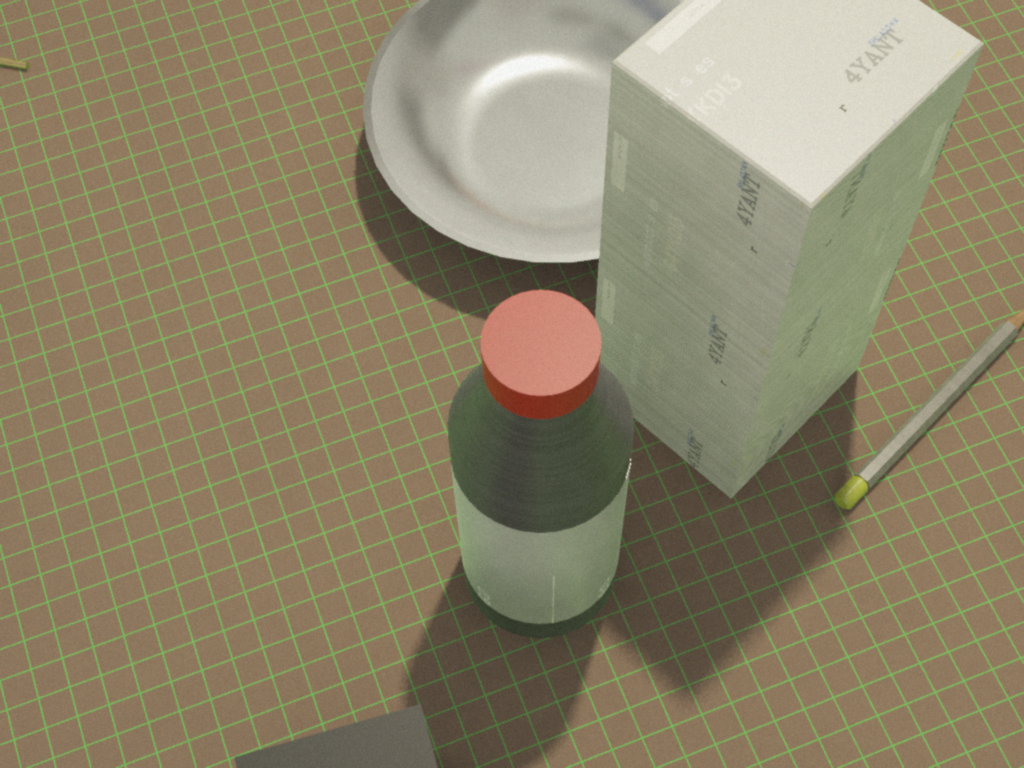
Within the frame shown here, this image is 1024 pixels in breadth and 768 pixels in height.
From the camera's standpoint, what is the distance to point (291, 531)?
53.1cm

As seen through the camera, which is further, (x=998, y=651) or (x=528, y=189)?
(x=528, y=189)

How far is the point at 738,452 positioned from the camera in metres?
0.503

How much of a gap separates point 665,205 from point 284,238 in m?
0.203

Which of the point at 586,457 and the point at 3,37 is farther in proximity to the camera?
the point at 3,37

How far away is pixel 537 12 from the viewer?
0.615m

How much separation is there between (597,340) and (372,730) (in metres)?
0.138

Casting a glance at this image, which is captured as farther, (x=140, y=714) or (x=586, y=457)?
(x=140, y=714)

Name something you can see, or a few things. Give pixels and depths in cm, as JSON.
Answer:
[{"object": "bowl", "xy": [503, 118], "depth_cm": 60.5}]

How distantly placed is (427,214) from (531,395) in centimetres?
18.7

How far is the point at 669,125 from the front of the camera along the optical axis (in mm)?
398

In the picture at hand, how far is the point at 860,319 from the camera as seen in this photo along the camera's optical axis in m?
0.504

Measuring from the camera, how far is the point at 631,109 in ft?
1.334

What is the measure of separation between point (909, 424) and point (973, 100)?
15.1 cm

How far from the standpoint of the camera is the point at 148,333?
56.8cm

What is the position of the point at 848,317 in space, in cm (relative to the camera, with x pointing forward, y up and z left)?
(48.8, 2.1, -10.6)

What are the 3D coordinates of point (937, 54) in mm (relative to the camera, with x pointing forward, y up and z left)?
(396, 84, -108)

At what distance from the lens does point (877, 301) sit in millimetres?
506
